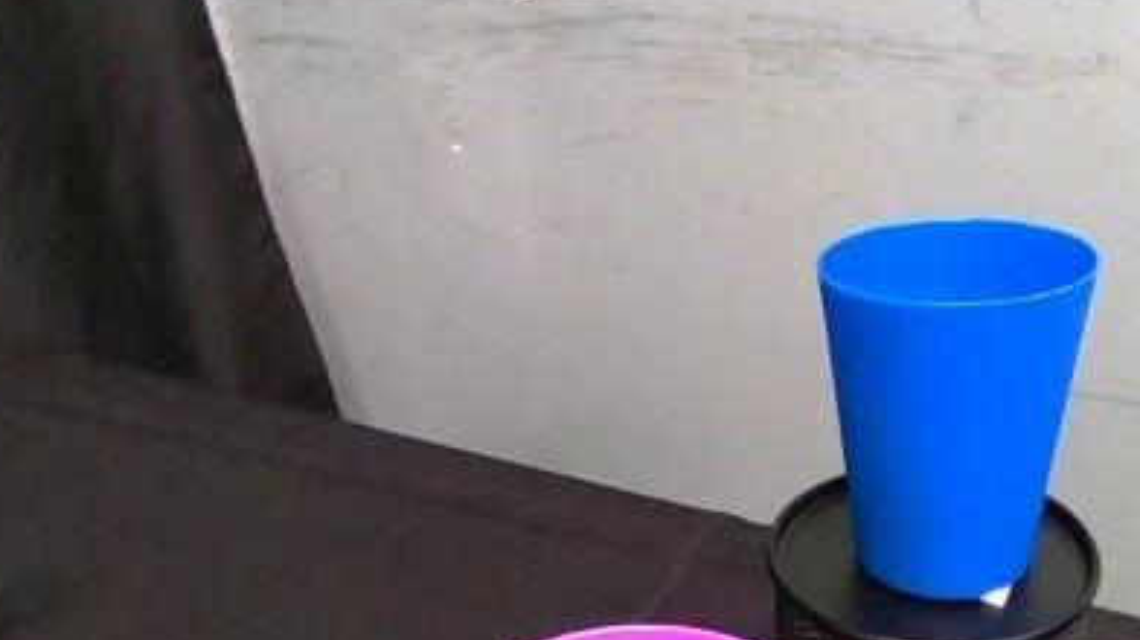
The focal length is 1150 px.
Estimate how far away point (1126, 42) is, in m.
0.574
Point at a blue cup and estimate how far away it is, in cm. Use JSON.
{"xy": [952, 315], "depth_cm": 24.4}
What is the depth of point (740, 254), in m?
0.767
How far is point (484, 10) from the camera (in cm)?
80.5
